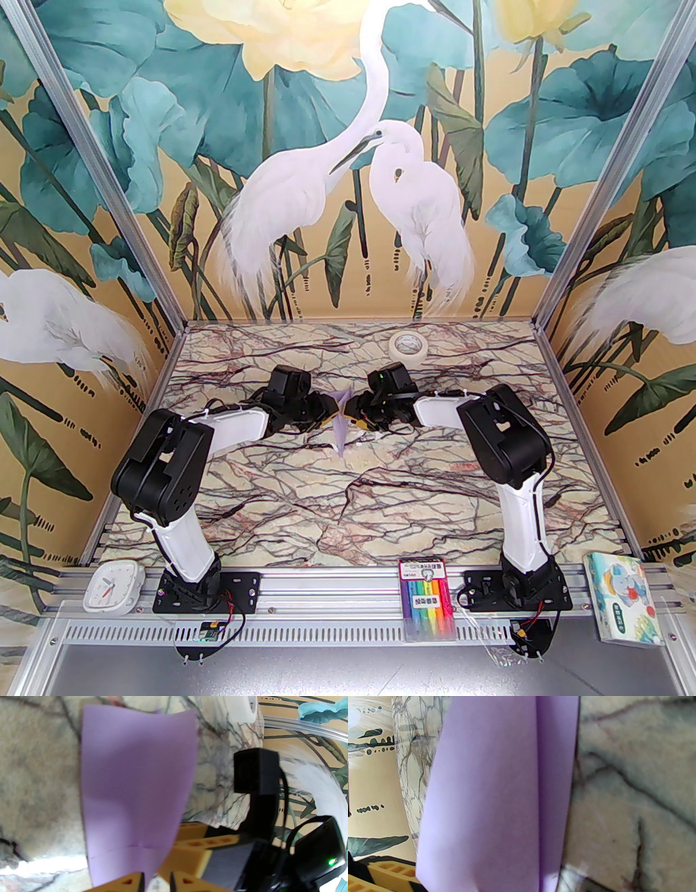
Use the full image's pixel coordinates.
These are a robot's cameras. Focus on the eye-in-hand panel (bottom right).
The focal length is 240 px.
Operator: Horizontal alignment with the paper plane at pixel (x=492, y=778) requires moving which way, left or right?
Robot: left
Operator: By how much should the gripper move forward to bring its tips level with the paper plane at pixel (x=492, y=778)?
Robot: 13 mm
